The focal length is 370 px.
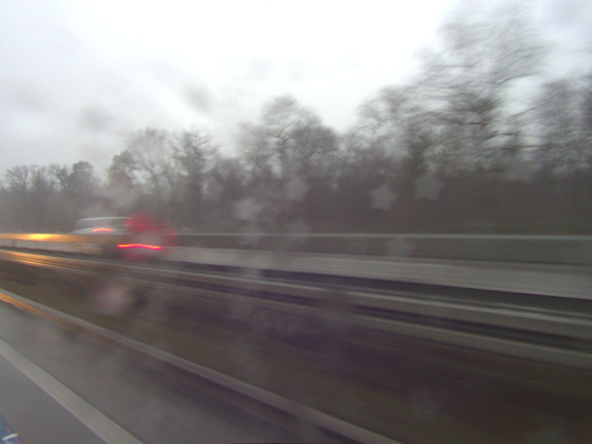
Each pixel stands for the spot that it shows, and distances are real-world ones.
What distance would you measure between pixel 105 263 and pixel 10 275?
5.25 meters

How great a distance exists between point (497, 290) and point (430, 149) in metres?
27.3

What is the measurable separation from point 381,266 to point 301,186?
117ft

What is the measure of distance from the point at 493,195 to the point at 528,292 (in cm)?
3013

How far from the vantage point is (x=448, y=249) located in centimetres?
309

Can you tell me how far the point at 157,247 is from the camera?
5.65 meters

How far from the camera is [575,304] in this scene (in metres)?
3.12

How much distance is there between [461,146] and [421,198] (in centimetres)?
517

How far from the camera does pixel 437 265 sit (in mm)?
3182

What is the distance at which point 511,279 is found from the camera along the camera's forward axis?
3204mm

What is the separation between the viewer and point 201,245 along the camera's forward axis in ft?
16.9

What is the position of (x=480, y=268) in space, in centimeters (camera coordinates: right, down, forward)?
(144, 36, 300)

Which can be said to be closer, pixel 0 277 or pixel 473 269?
pixel 473 269

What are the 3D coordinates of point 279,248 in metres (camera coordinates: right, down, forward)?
(-0.19, 0.30, 4.24)

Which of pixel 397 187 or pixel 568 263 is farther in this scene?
pixel 397 187

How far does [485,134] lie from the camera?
29678 mm

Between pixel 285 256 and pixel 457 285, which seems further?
pixel 285 256

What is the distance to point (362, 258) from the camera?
11.8 feet

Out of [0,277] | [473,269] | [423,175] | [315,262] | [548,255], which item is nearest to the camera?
[548,255]

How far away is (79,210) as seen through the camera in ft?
231

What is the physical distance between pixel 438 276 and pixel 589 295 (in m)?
1.10

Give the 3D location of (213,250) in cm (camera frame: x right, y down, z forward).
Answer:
(-112, 38, 494)

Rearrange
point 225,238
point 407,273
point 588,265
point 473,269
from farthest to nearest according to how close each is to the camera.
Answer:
point 225,238
point 407,273
point 473,269
point 588,265
